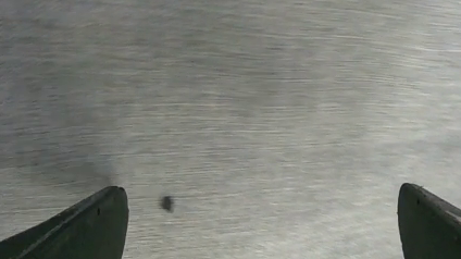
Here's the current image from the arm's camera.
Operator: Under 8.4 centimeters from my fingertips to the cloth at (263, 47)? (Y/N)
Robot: Y
